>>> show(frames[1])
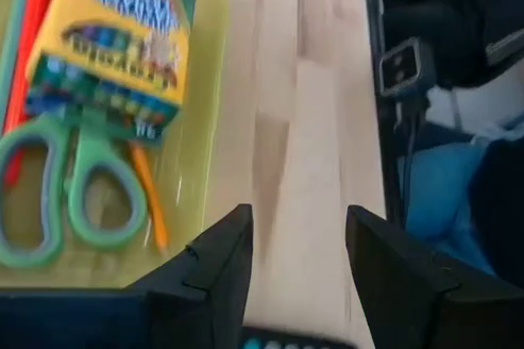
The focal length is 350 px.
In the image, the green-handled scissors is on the left.
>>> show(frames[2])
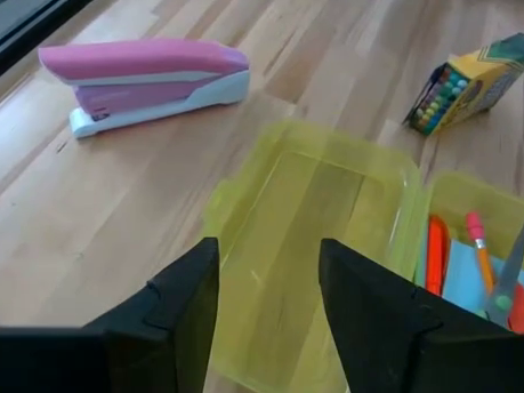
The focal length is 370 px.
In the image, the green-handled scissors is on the right.
